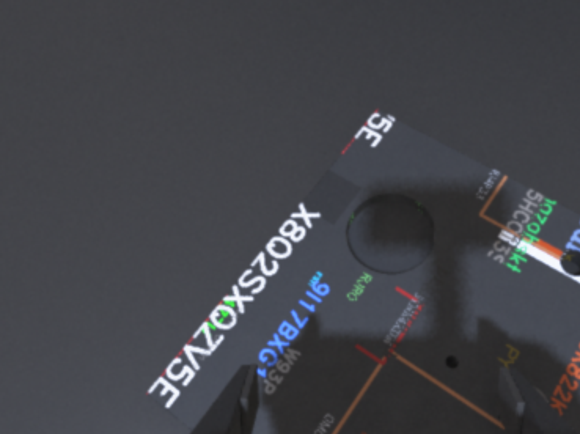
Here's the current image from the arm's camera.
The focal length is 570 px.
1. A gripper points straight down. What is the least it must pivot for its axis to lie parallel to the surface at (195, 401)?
Around 90°
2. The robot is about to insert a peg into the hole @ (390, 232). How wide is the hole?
Around 1.7 inches
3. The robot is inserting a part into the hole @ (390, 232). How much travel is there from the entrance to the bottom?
Around 0.3 inches
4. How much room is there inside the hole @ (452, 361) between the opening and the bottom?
Around 0.4 inches
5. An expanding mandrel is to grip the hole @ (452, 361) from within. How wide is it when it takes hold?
Around 0.2 inches
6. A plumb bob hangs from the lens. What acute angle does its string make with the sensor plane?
Around 61°
